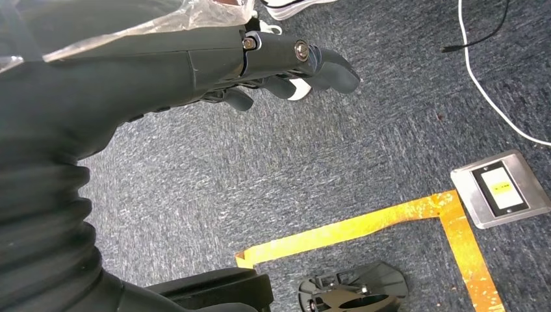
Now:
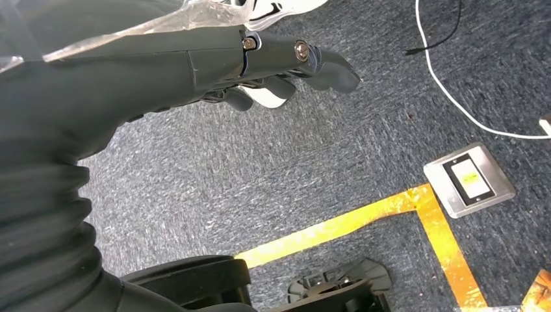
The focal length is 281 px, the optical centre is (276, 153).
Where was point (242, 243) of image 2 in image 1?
[254, 236]
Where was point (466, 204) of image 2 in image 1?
[495, 215]
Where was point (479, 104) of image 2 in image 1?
[518, 108]
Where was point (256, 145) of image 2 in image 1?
[274, 138]
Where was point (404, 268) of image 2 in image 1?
[422, 276]
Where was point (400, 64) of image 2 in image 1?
[433, 61]
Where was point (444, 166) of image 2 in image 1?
[474, 172]
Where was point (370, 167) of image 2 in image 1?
[392, 168]
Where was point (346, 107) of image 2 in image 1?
[371, 104]
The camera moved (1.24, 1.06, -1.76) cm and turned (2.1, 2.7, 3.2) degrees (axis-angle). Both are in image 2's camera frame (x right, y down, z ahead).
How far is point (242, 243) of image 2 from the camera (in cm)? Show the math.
In image 1: (254, 236)
Lens distortion: small
Without the rotation = (254, 236) rotated by (-2.1, -2.7, -3.2) degrees = (245, 249)
Parallax in y = 249 − 243 = 6 px, too small to triangulate
Depth by eye ≈ 70.5 cm
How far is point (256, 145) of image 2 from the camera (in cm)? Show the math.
In image 1: (274, 138)
Lens distortion: small
Without the rotation = (274, 138) rotated by (-2.1, -2.7, -3.2) degrees = (260, 149)
Parallax in x = 260 − 256 = 4 px, too small to triangulate
Depth by eye ≈ 75.2 cm
